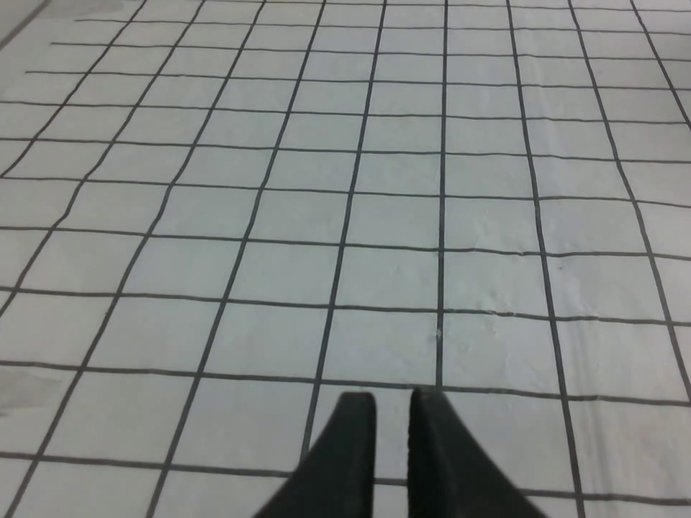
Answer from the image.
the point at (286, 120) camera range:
412 millimeters
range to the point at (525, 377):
260 millimeters
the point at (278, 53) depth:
478 millimeters
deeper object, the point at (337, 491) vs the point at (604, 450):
the point at (604, 450)
